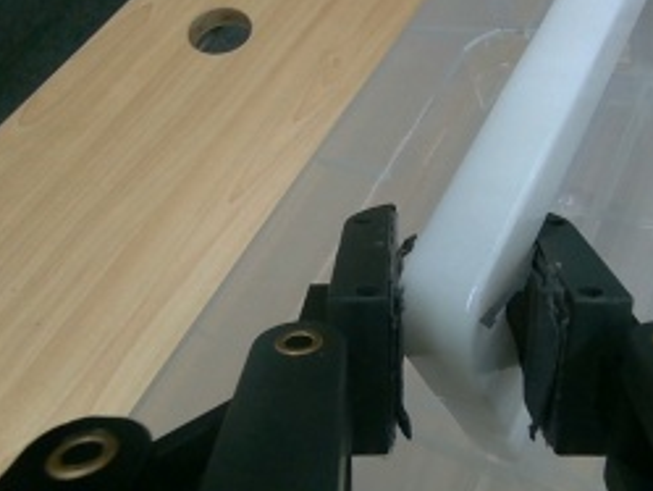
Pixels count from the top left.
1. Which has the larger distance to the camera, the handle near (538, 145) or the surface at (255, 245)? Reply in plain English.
That's the surface at (255, 245).
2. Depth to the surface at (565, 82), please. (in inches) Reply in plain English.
4.4 inches from the camera.
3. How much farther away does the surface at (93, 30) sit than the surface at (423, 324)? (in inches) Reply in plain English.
Depth difference is 52.5 inches.
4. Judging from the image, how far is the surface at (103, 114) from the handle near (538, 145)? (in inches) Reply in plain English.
Straight line: 15.6 inches.
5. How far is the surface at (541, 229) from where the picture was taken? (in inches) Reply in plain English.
It's 4.0 inches away.
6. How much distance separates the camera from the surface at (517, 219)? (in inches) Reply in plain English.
The depth is 3.8 inches.
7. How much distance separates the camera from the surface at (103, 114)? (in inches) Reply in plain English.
I'd say 17.3 inches.
